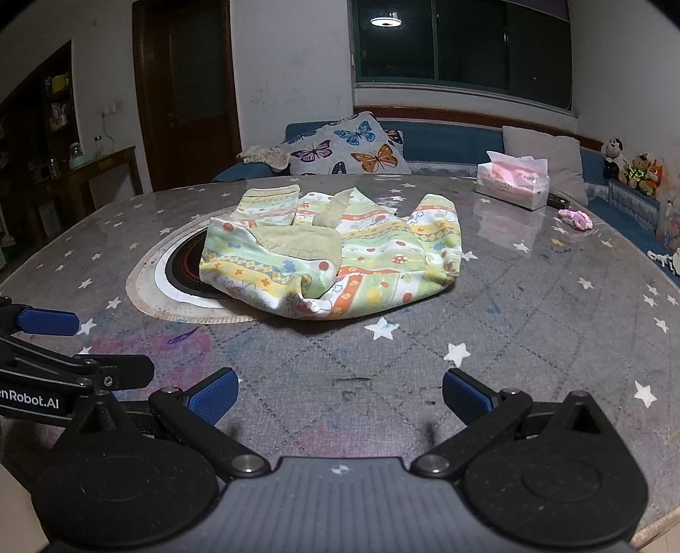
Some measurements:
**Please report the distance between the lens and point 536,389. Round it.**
Roughly 0.17 meters.

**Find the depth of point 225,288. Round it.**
Roughly 0.26 meters.

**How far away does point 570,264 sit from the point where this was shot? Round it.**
Roughly 0.30 meters.

